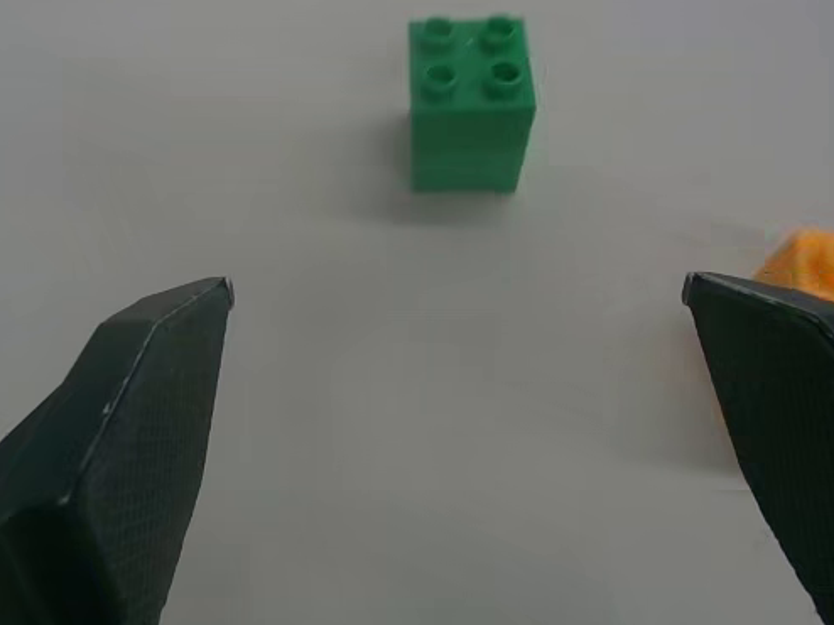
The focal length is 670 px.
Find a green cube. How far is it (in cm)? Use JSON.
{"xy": [471, 102], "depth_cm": 15.4}
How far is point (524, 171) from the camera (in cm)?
18.4
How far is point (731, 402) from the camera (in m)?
0.09
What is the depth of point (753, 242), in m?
0.17
